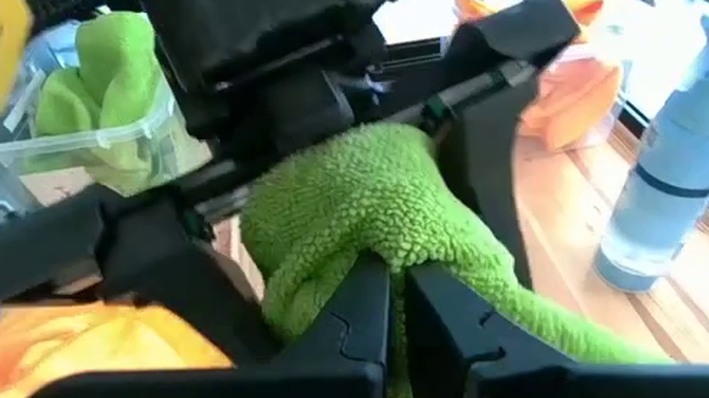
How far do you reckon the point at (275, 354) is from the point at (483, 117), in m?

It's about 0.090 m.

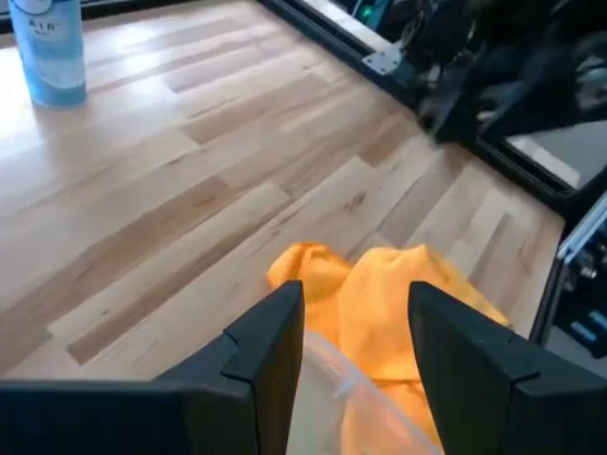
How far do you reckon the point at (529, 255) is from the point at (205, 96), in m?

It's about 0.509 m.

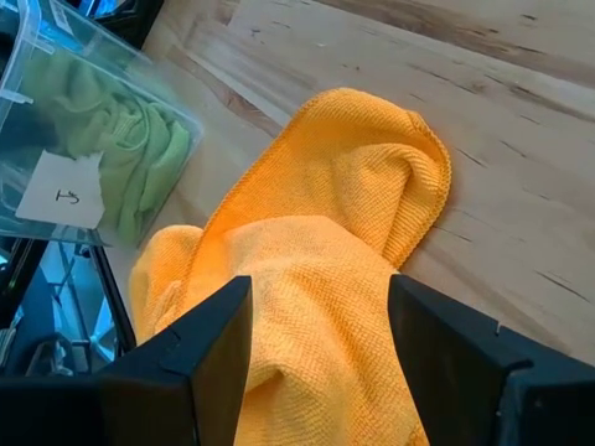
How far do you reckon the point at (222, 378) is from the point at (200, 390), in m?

It's about 0.013 m.

